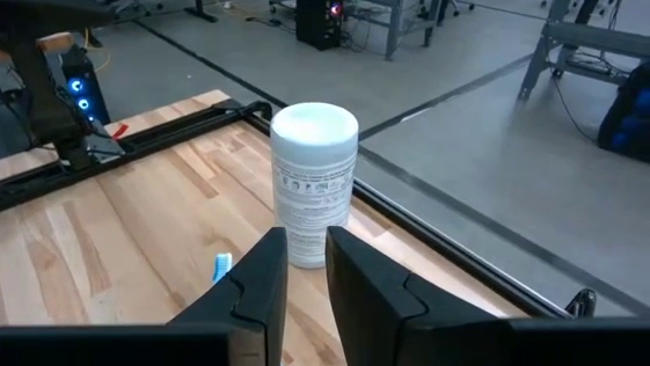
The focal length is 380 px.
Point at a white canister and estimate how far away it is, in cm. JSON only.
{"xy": [313, 180], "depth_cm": 44.5}
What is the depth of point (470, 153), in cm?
226.5
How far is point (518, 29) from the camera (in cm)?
391.9
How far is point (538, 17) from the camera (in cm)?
417.1
